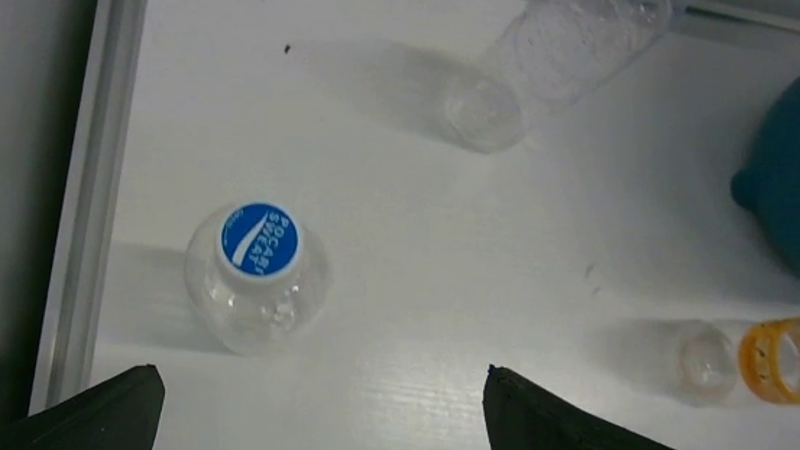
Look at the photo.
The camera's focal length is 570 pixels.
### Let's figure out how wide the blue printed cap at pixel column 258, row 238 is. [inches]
1.0 inches

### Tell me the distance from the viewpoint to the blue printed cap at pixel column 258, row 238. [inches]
7.2 inches

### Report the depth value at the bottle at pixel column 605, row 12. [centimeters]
28.0 centimeters

